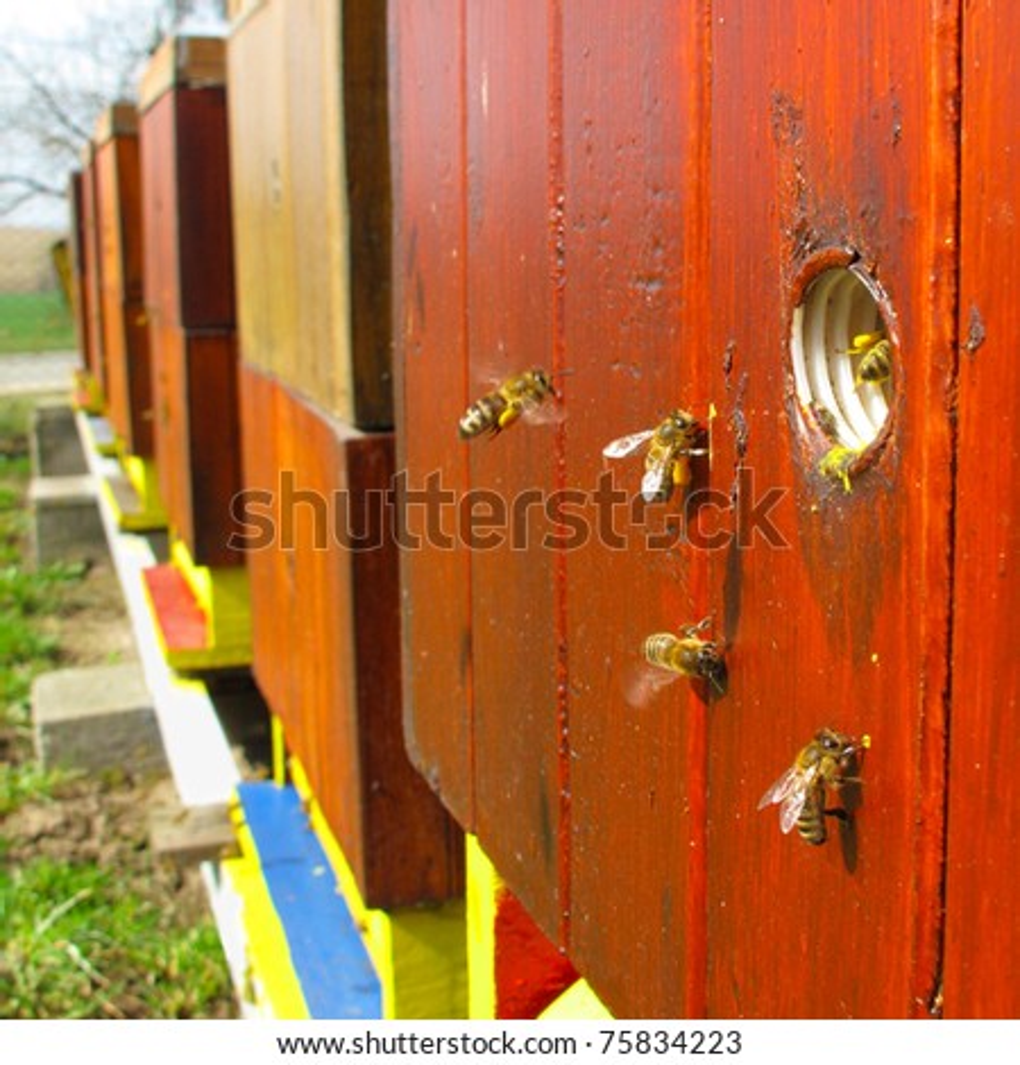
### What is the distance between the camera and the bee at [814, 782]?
The estimated depth of the bee at [814, 782] from the camera is 32.4 centimeters.

